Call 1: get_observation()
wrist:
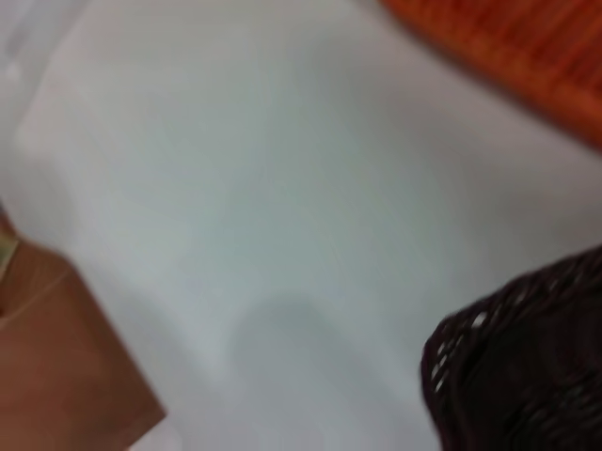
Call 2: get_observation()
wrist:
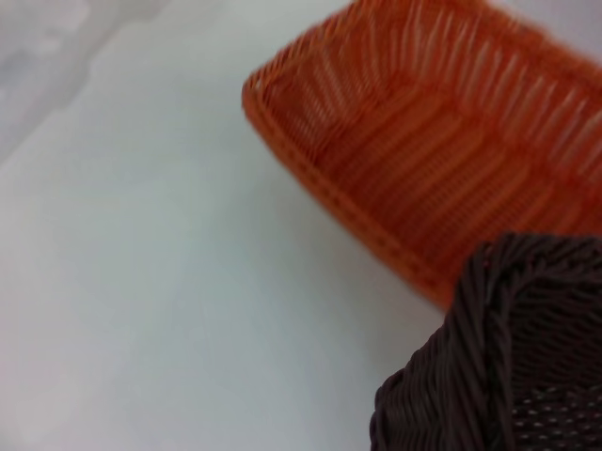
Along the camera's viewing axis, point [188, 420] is 15 inches out.
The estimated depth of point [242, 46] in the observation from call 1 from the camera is 19 inches.
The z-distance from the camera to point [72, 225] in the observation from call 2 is 19 inches.
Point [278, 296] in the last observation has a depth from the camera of 17 inches.
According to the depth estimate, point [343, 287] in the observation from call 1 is 15 inches from the camera.
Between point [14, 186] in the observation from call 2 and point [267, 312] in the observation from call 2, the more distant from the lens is point [14, 186] in the observation from call 2.
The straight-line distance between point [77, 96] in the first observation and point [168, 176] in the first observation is 5 inches.
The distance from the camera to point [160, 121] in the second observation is 21 inches.
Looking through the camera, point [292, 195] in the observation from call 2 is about 19 inches away.
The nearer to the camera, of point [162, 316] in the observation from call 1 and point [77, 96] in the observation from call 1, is point [162, 316] in the observation from call 1.
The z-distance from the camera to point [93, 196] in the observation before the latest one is 17 inches.
